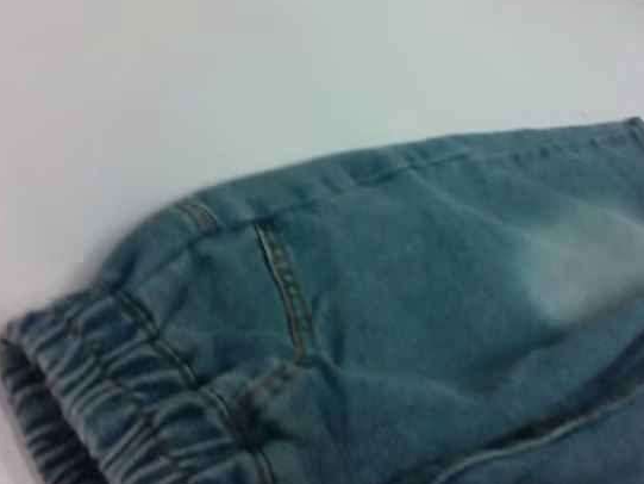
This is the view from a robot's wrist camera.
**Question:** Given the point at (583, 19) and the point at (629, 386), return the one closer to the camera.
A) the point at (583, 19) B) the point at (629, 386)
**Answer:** B

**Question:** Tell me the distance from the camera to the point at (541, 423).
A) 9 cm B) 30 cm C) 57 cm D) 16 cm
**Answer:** B

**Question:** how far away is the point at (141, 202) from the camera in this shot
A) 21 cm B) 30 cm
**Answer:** B

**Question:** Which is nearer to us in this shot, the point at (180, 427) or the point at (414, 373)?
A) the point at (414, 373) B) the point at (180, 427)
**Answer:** B

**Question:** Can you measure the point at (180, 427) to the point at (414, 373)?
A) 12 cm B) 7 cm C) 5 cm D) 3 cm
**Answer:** A

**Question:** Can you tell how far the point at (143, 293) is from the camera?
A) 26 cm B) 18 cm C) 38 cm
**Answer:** A

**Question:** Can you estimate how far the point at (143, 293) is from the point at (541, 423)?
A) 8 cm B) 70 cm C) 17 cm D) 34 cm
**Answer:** C

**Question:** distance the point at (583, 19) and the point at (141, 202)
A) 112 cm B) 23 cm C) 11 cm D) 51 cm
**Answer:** D

